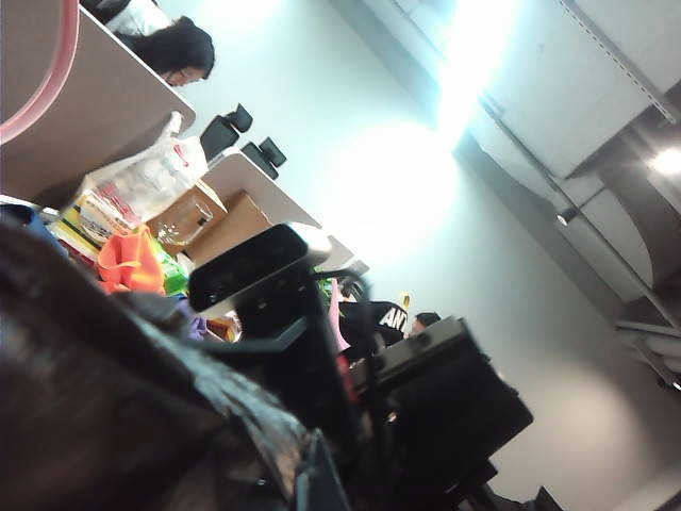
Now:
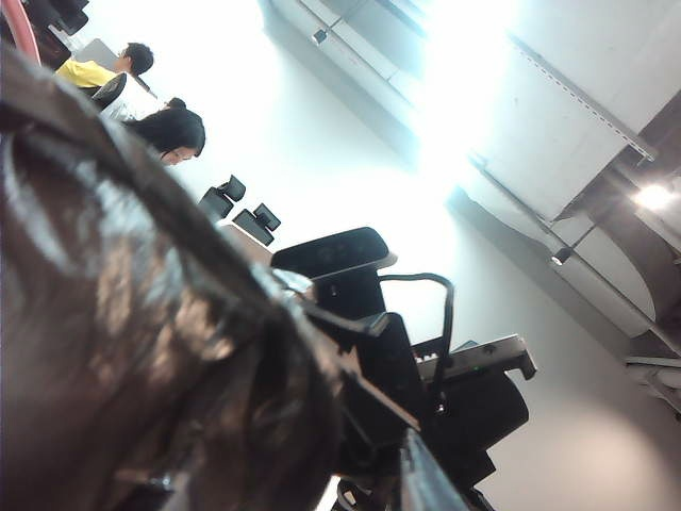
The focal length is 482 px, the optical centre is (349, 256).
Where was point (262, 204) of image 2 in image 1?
[268, 139]
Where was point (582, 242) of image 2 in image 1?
[590, 203]
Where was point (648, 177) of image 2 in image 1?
[666, 140]
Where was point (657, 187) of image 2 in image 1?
[674, 152]
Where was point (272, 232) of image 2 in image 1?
[277, 168]
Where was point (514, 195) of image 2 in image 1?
[527, 149]
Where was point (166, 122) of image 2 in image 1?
[174, 39]
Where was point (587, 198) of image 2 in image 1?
[601, 158]
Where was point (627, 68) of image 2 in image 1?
[662, 22]
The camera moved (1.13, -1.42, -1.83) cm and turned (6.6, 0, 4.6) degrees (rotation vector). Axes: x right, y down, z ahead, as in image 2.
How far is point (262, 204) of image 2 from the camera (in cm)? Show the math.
In image 1: (268, 139)
Lens distortion: small
With the camera's turn undone = (268, 139) rotated by (-6.6, 0, -4.6) degrees = (263, 203)
Disparity in x = 263 - 262 = 1 px, too small to triangulate
Estimated depth: about 477.4 cm
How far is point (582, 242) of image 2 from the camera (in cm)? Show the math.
In image 1: (590, 203)
Lens distortion: small
With the camera's turn undone = (590, 203) rotated by (-6.6, 0, -4.6) degrees = (585, 240)
Disparity in x = 585 - 582 = 3 px, too small to triangulate
Estimated depth: about 397.3 cm
